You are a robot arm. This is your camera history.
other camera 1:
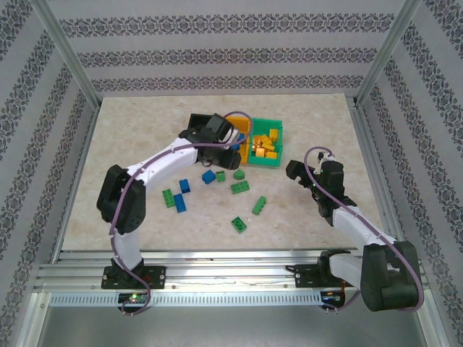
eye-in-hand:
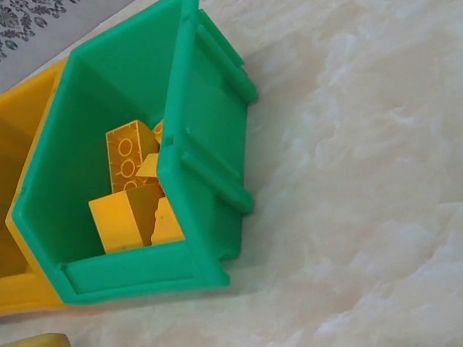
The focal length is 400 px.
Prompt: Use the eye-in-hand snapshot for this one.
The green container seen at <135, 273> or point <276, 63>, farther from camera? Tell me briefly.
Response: I think point <276, 63>.

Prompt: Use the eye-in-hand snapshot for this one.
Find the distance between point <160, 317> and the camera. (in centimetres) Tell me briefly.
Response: Its depth is about 24.7 centimeters.

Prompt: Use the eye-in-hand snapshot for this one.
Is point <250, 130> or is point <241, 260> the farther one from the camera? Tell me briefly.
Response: Point <250, 130>, I'd say.

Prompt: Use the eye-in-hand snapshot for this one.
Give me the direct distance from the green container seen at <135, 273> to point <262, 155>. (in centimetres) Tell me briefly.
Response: They're about 10.9 centimeters apart.

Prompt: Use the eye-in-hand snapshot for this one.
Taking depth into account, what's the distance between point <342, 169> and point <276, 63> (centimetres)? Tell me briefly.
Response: Approximately 11.6 centimeters.

